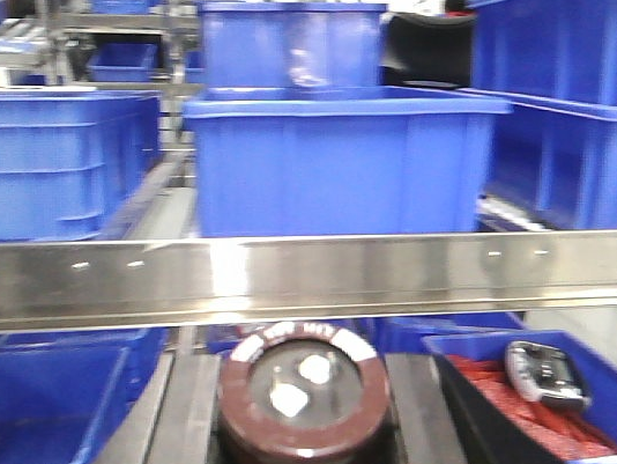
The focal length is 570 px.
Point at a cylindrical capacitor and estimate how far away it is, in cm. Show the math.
Pixel: (303, 385)
Opposite edges: (223, 429), (381, 429)
Size in the image = 381 − 223 = 158 px
Physical size ≈ 2.5 cm
Distance from the camera = focal length × physical size / size in the image = 570 × 2.5 / 158 = 9.0 cm
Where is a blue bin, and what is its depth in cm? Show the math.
Pixel: (259, 44)
Opposite edges: (202, 44), (380, 44)
Size in the image = 380 − 202 = 178 px
Physical size ≈ 35.5 cm
Distance from the camera = focal length × physical size / size in the image = 570 × 35.5 / 178 = 113.7 cm
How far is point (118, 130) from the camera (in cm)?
91.0
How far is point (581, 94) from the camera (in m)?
0.71
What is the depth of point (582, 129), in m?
0.72
